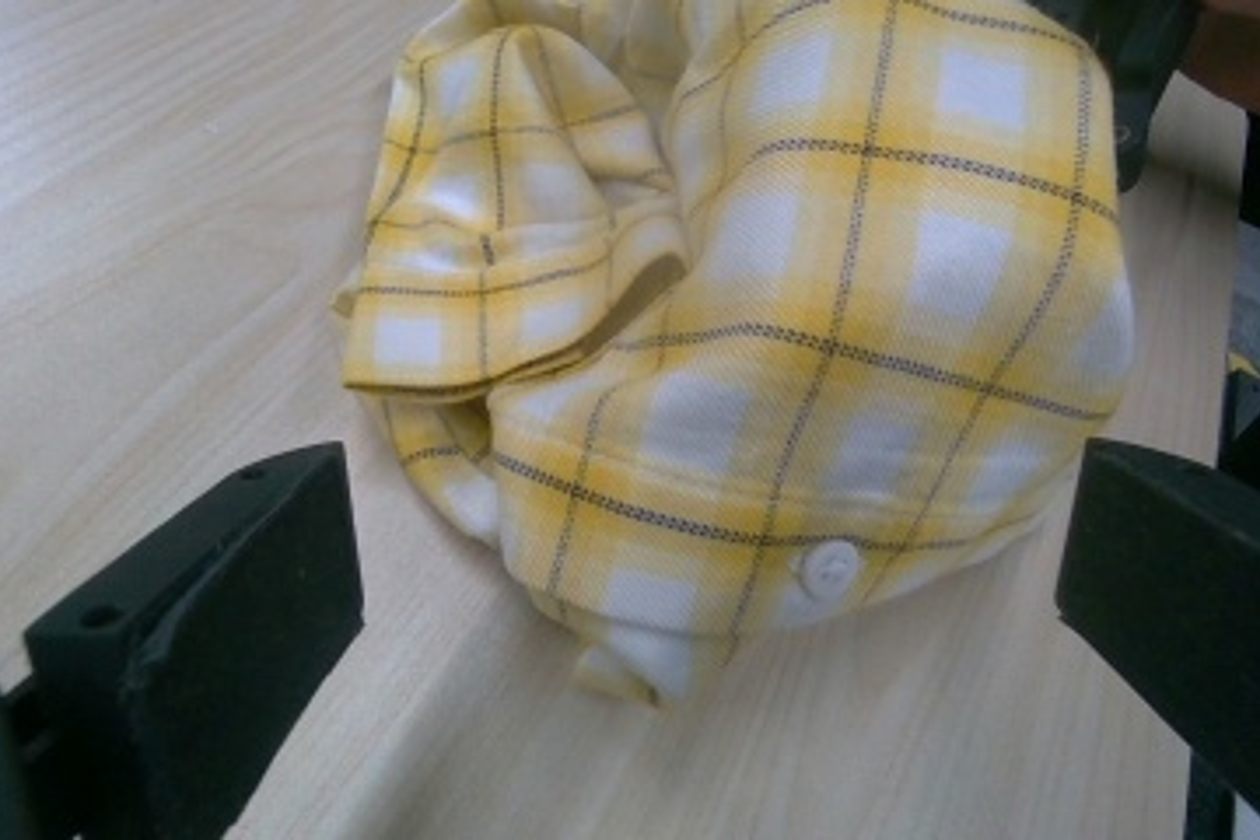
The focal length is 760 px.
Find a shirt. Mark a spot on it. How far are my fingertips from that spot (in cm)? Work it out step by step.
Where the fingertips would meet: pixel (702, 463), depth ≈ 11.2 cm
Shirt: pixel (803, 299), depth ≈ 10.2 cm
Forward = object depth - fingertip depth = 10.2 - 11.2 = -1.0 cm
Right of the fingertips ≈ 1.3 cm
Down from the fingertips ≈ -2.3 cm
Distance = √(forward² + right² + down²) = √((-1.0)² + 1.3² + (-2.3)²) = 2.8 cm
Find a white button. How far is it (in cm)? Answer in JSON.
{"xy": [834, 568], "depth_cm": 11.9}
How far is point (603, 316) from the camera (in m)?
0.145
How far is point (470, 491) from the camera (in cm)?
14.9
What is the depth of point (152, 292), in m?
0.169
